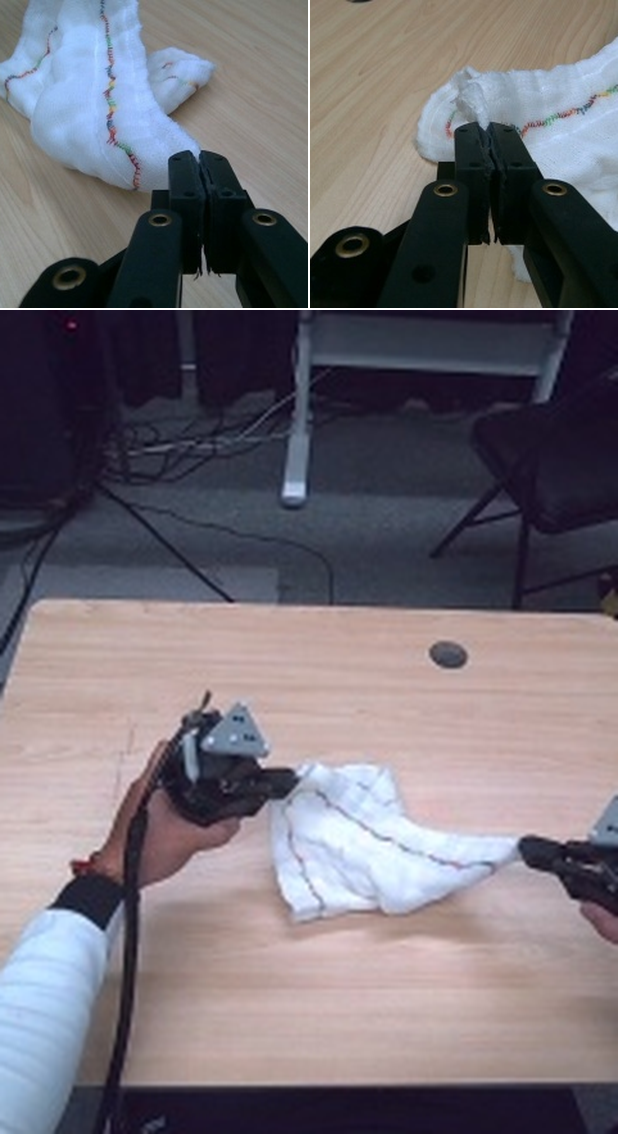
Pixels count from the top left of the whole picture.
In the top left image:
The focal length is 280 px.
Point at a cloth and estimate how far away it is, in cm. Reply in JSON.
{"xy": [87, 109], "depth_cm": 17.7}
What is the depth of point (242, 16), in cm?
38.4
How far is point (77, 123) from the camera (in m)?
0.17
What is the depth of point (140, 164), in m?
0.16
